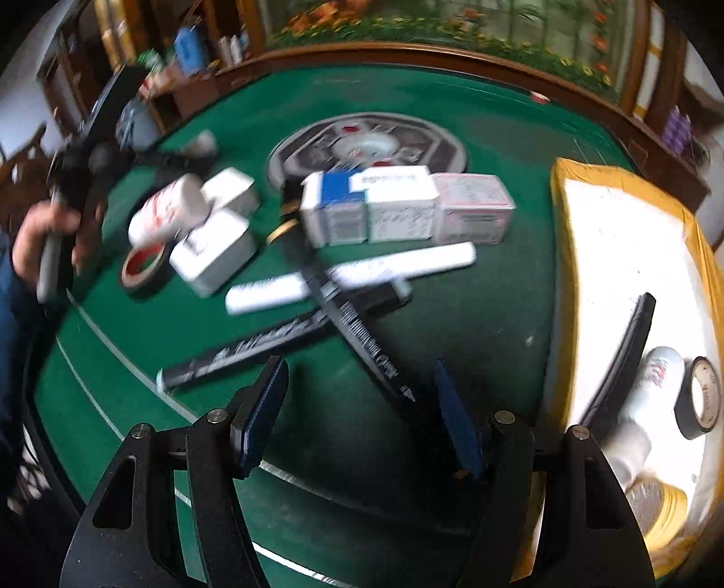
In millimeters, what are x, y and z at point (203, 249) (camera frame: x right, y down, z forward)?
(-98, -29, 156)

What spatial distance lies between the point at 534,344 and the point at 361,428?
105 millimetres

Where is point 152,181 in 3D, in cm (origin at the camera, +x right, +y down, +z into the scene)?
(-28.1, -15.7, 27.8)

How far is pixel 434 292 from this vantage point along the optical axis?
0.156 metres

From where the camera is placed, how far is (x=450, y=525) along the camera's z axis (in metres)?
0.091

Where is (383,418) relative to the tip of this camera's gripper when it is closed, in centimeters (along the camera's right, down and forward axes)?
(1.0, 2.1, -0.7)

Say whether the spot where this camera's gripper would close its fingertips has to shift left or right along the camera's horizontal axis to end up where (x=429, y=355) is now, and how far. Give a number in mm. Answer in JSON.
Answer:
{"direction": "right", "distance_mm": 35}

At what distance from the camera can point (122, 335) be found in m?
0.155

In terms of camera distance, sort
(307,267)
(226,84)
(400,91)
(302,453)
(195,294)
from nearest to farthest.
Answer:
(302,453) < (307,267) < (195,294) < (400,91) < (226,84)

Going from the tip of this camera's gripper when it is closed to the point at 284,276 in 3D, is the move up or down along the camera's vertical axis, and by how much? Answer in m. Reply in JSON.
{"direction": "up", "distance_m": 0.048}

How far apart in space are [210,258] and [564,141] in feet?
1.455

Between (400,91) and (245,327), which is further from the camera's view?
(400,91)

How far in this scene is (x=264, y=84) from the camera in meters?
0.459

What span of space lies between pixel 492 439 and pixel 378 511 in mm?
71

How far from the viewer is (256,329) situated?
0.152 meters

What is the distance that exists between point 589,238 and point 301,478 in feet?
0.762

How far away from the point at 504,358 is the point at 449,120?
29.5cm

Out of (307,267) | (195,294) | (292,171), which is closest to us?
(307,267)

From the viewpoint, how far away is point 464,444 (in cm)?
7.4

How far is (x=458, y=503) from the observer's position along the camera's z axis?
0.317 feet

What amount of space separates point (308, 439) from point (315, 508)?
35mm

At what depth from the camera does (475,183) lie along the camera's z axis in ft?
0.515

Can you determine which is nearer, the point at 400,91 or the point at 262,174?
the point at 262,174

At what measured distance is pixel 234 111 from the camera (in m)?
0.372

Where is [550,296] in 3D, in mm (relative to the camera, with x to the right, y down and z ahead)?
(123, 0, 148)

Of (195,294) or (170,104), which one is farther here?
(170,104)

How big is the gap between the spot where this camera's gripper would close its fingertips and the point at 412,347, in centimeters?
3.1
